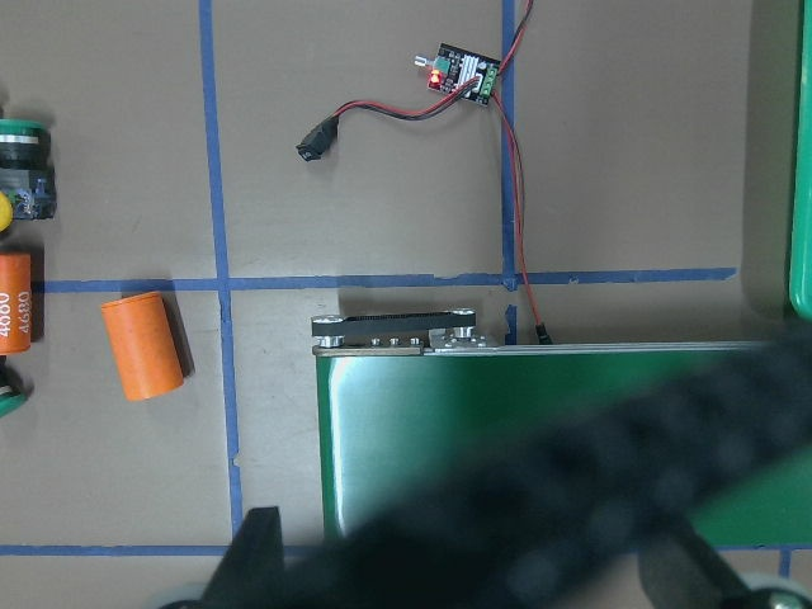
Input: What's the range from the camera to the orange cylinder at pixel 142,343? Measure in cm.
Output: That's 46.8 cm.
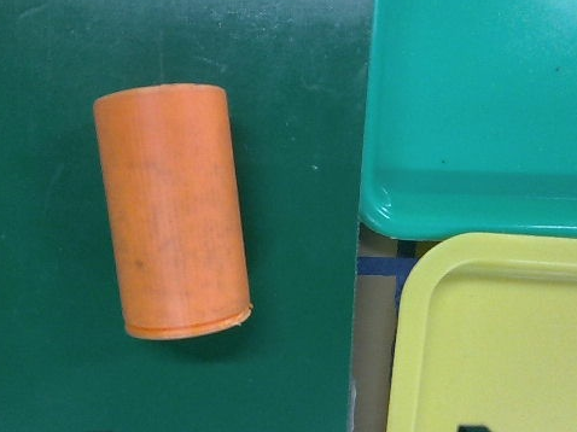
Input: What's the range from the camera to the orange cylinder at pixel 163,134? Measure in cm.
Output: That's 17.3 cm.
